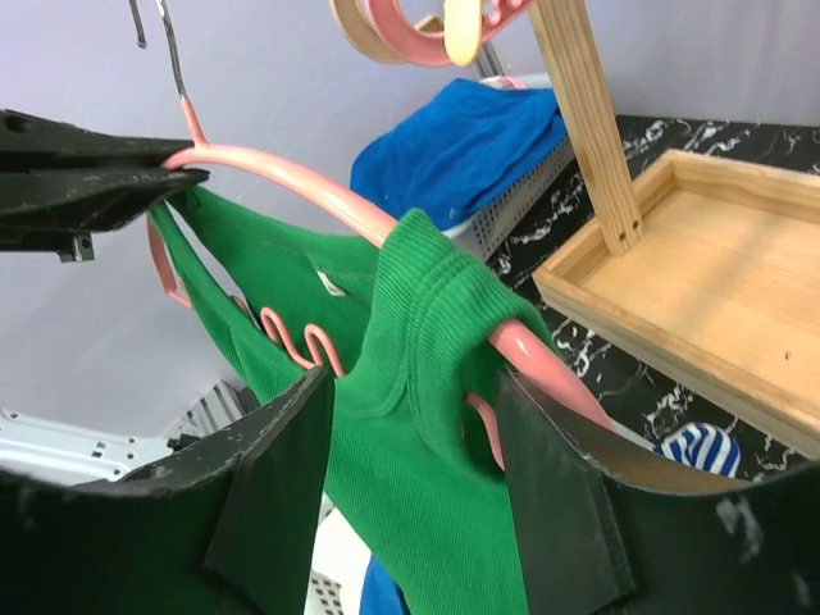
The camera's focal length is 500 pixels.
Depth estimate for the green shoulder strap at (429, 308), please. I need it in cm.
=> 15.4
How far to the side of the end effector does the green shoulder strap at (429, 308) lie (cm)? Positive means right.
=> +0.6
